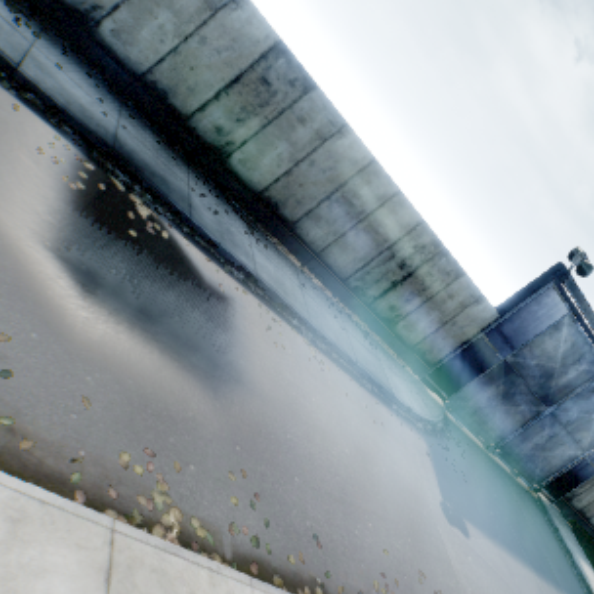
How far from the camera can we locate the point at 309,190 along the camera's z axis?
16338 millimetres

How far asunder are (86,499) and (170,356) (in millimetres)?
3130

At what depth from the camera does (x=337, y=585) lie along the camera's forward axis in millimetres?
8902

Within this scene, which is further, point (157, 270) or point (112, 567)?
point (157, 270)

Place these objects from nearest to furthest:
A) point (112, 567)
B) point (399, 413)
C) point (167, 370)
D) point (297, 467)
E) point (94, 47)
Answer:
point (112, 567)
point (167, 370)
point (297, 467)
point (94, 47)
point (399, 413)

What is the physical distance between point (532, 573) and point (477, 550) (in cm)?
410

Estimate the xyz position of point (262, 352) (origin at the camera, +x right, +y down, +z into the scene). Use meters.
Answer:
(-0.53, 1.04, 12.14)

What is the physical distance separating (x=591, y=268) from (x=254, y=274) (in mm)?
11799

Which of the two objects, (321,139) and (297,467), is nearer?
(297,467)

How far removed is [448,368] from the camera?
67.6ft

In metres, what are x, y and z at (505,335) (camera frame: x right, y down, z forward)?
(7.06, 1.28, 20.14)

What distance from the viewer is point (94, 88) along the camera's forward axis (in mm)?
13435

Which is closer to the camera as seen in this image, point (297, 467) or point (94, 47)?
point (297, 467)

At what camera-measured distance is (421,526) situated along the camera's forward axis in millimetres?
12841

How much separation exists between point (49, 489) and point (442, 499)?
11.1 meters

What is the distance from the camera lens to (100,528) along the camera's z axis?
6.11 meters

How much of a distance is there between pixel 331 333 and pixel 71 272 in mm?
7972

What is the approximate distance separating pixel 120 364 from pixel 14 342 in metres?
1.43

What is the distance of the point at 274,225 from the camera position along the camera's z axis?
1674 centimetres

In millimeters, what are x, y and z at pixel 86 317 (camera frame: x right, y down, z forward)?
(-2491, 250, 8490)

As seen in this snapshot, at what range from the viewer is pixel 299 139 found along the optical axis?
1553 cm

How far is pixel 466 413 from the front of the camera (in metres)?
22.2

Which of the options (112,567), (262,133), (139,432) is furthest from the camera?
(262,133)
